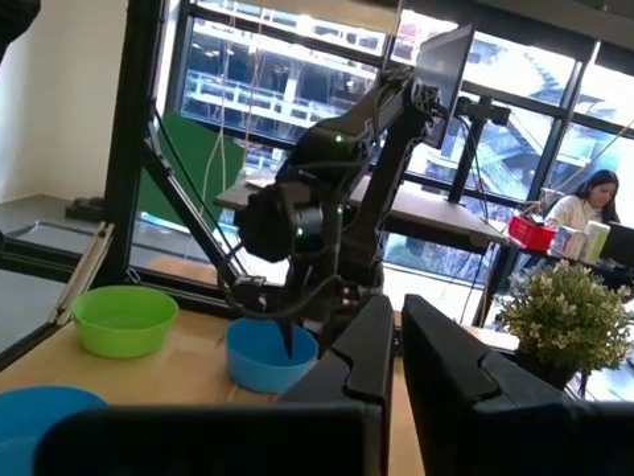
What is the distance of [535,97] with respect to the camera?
3292 mm

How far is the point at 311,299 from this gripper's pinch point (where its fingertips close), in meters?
0.34

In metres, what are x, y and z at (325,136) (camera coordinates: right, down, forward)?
(0.011, -0.111, 0.471)

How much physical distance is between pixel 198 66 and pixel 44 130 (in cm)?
122.5

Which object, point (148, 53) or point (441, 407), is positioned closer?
point (441, 407)

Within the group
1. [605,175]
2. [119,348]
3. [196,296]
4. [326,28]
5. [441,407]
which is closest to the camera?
[441,407]

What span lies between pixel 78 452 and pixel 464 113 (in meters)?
1.55

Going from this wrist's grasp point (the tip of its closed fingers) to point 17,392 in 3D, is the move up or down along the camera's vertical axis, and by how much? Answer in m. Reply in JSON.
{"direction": "down", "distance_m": 0.113}

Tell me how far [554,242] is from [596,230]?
24.1cm

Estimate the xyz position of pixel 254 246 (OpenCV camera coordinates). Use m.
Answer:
(-0.060, 0.008, 0.425)

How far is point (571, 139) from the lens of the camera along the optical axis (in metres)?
3.30

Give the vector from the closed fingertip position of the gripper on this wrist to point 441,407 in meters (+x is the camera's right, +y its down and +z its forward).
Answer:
(0.000, 0.010, -0.038)

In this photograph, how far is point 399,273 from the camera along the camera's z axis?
3455 millimetres

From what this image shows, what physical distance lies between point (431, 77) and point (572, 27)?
110.80 inches

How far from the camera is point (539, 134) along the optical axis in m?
3.32

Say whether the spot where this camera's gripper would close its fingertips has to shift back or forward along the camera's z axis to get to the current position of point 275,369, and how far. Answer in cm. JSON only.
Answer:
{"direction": "forward", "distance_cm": 40.8}

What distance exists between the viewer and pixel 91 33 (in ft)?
10.37

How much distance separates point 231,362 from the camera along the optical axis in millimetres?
540

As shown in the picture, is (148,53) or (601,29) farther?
(601,29)

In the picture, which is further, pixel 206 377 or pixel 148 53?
pixel 148 53

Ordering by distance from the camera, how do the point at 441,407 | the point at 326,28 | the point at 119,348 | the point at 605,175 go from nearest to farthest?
the point at 441,407
the point at 119,348
the point at 605,175
the point at 326,28

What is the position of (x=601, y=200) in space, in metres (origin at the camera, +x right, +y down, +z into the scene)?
(2.089, -0.277, 2.925)

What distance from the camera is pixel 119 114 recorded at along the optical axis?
1.971 feet

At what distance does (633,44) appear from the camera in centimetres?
310.6

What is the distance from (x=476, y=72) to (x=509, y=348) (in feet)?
10.23

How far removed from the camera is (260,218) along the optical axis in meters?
0.42

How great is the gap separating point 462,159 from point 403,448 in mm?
1272
